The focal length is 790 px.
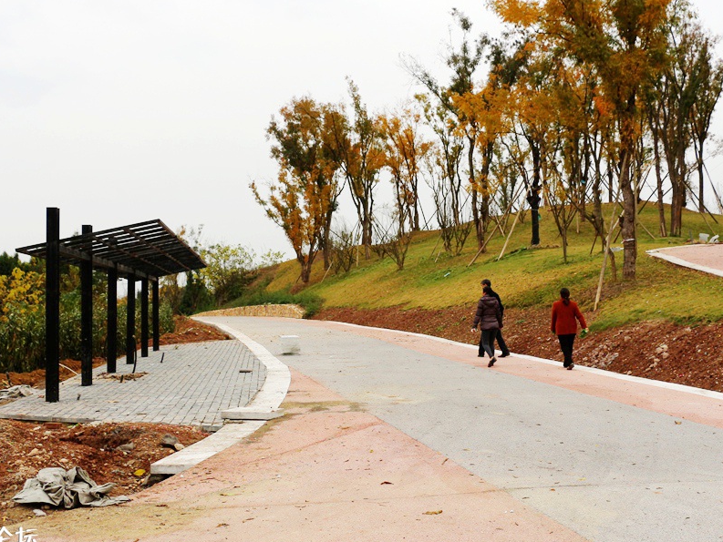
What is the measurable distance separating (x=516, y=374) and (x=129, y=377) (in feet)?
22.0

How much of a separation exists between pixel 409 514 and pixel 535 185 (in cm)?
2930

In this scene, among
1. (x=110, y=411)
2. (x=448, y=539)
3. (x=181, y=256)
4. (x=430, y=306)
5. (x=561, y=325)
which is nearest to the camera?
(x=448, y=539)

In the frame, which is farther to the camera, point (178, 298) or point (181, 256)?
point (178, 298)

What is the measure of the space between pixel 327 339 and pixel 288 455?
1561cm

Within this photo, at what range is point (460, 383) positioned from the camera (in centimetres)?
1217

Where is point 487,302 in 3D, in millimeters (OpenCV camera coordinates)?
(2417, 612, 15026)

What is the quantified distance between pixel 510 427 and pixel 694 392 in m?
4.52

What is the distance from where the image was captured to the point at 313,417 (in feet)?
30.3

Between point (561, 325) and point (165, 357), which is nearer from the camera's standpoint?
point (561, 325)

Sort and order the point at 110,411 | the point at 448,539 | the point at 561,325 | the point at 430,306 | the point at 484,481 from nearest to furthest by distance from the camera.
1. the point at 448,539
2. the point at 484,481
3. the point at 110,411
4. the point at 561,325
5. the point at 430,306

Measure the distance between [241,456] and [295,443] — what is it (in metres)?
0.72

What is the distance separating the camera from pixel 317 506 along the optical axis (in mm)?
5621

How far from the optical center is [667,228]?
4463 centimetres

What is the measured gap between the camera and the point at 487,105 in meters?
34.0

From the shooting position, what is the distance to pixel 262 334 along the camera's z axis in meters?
26.1

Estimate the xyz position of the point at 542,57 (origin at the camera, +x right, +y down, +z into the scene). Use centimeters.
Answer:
(650, -764, 2789)

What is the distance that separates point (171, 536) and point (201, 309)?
55.0m

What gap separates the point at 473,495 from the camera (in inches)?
228

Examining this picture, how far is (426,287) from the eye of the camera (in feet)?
112

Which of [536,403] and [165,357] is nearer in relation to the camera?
[536,403]

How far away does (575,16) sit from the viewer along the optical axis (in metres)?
20.6

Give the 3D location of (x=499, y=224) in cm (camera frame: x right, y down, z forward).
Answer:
(660, -223, 3748)
